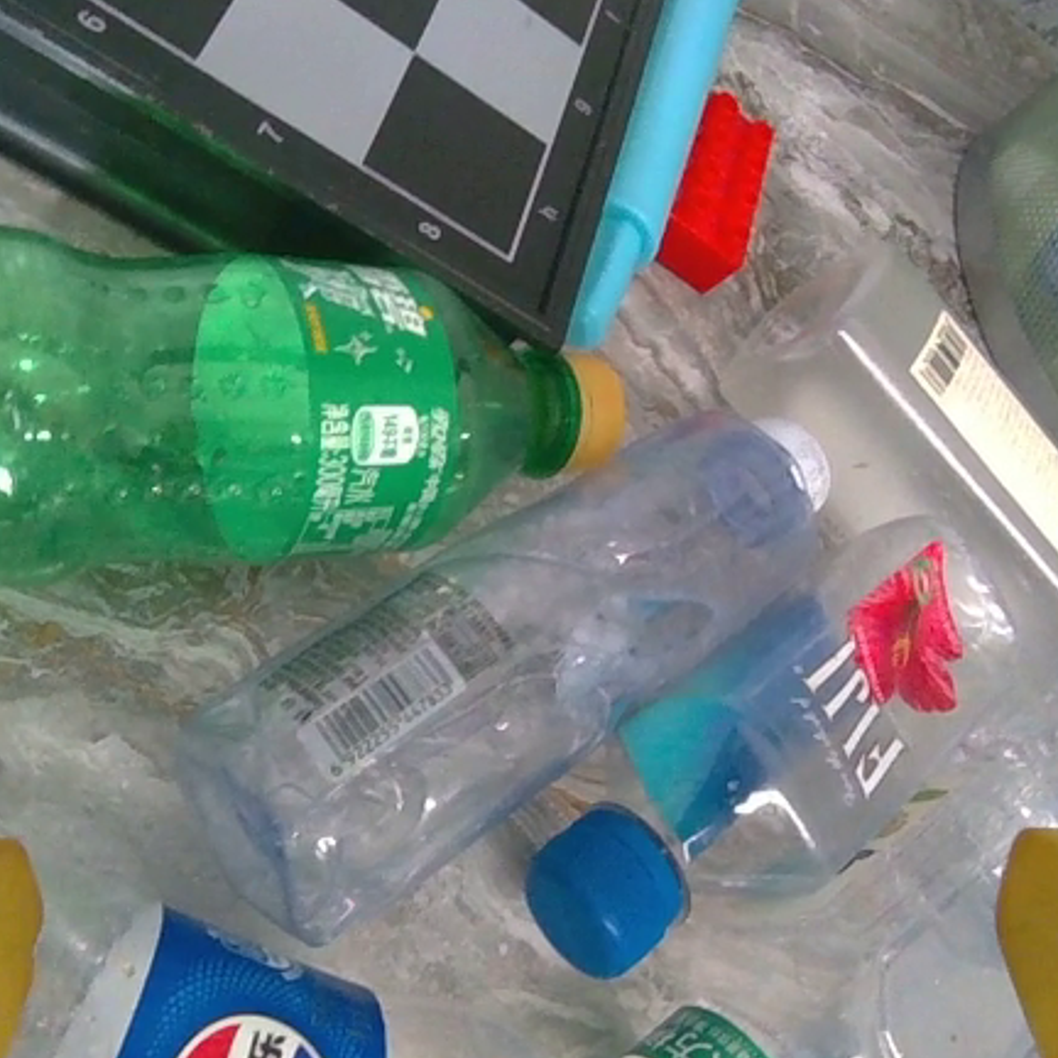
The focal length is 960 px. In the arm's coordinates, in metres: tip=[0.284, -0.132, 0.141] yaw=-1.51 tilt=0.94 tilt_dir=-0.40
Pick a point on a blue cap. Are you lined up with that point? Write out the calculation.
Blue cap: at (603, 882)
Where the gripper would land if it went straight down: (212, 891)
Offset right in the picture ≈ 0.072 m
Offset up in the picture ≈ 0.002 m
Picture right, in the arm's axes = (cos(yaw), sin(yaw)) = (cos(-1.51), sin(-1.51)) = (0.061, -0.998)
Picture up, in the arm's axes = (-sin(yaw), cos(yaw)) = (0.998, 0.061)
Move = offset right × picture right + offset up × picture up = 0.072 × (0.061, -0.998) + 0.002 × (0.998, 0.061) = (0.006, -0.072) m
Goal = tip + move = (0.284, -0.132) + (0.006, -0.072) = (0.290, -0.204) m
Distance to move = √(0.006² + (-0.072)²) = 0.072 m
Lined up (within 0.02 m)? 0.072 ≥ 0.02, so no
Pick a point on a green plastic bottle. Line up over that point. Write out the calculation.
Green plastic bottle: at (77, 410)
Where the gripper would land if it went straight down: (212, 891)
Offset right in the picture ≈ -0.041 m
Offset up in the picture ≈ 0.071 m
Picture right, in the arm's axes = (cos(yaw), sin(yaw)) = (cos(-1.51), sin(-1.51)) = (0.061, -0.998)
Picture up, in the arm's axes = (-sin(yaw), cos(yaw)) = (0.998, 0.061)
Move = offset right × picture right + offset up × picture up = -0.041 × (0.061, -0.998) + 0.071 × (0.998, 0.061) = (0.068, 0.045) m
Goal = tip + move = (0.284, -0.132) + (0.068, 0.045) = (0.352, -0.087) m
Distance to move = √(0.068² + 0.045²) = 0.082 m
Already lined up (within 0.02 m)? 0.082 ≥ 0.02, so no
